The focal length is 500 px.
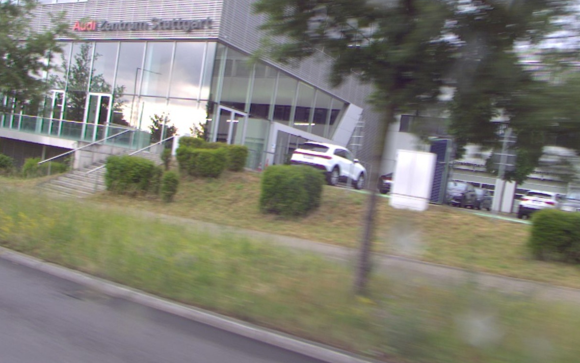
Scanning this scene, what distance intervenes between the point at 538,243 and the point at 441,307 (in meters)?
6.78

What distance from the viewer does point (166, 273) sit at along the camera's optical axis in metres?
6.84

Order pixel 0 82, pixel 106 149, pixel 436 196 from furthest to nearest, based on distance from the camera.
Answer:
pixel 106 149 > pixel 436 196 > pixel 0 82

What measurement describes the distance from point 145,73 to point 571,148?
29.5m

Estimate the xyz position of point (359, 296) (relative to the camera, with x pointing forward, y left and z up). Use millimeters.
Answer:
(6531, -913, -1458)

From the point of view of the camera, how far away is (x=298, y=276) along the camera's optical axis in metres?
7.46

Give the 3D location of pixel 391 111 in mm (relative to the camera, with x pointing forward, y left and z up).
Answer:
(6604, -1336, 887)

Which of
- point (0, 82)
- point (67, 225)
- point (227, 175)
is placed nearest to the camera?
point (67, 225)

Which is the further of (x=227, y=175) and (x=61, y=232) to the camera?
(x=227, y=175)

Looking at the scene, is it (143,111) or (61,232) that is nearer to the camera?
(61,232)

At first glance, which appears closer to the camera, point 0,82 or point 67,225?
point 67,225

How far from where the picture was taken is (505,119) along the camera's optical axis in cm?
594

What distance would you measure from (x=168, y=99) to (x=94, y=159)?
8.41 meters

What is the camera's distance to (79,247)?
8264mm

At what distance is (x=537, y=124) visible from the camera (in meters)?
4.69

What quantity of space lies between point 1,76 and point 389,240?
34.7 ft

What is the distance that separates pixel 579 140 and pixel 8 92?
13587 mm

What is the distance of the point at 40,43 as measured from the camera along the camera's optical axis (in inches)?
541

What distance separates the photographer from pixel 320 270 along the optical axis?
796 cm

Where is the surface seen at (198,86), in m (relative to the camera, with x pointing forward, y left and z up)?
(28.60, 5.07, 5.05)

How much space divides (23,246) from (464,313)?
7.09m

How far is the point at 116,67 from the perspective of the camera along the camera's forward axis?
3309 centimetres

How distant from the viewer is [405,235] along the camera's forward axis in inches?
532
